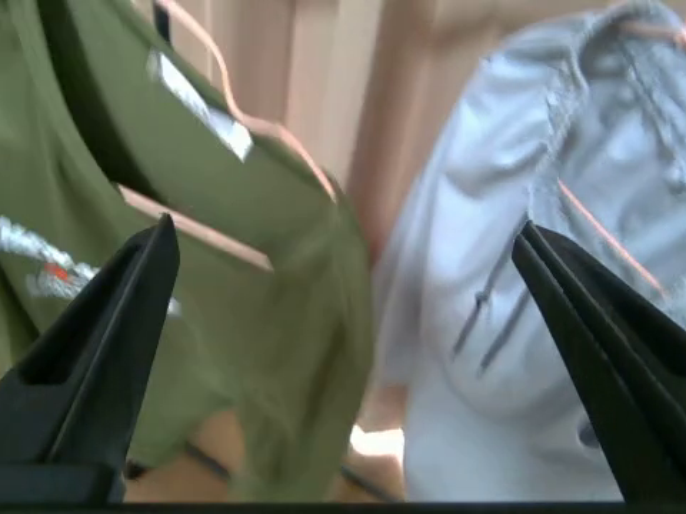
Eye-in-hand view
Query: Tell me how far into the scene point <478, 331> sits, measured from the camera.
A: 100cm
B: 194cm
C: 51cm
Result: C
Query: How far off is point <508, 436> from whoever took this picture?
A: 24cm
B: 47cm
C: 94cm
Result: B
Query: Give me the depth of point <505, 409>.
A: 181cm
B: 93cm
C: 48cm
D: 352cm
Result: C
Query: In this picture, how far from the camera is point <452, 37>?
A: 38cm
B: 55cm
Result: B
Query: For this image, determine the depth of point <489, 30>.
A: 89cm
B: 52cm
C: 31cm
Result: B
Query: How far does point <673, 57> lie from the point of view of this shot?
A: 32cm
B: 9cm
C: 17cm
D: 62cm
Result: A
